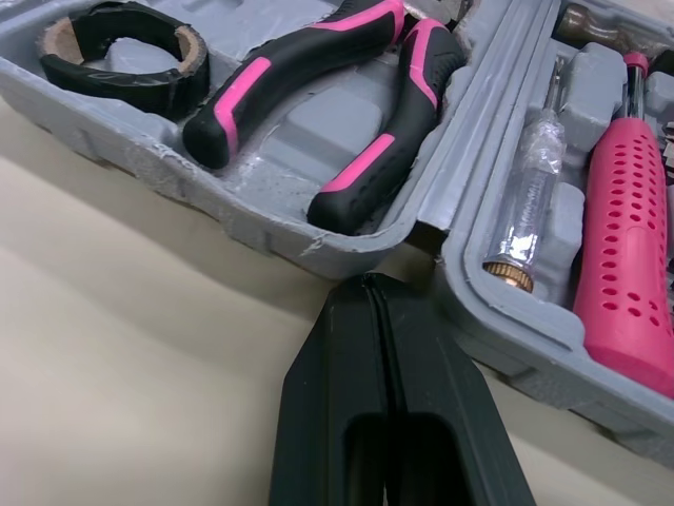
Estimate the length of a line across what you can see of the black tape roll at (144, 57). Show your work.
Real size ~ 4.3 cm
Edge pixels: (47, 30), (209, 76)
Apparent size = sqrt((209 - 47)**2 + (76 - 30)**2) = 168 px
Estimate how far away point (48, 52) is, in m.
0.11
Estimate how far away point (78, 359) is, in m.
0.08
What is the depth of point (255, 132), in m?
0.11
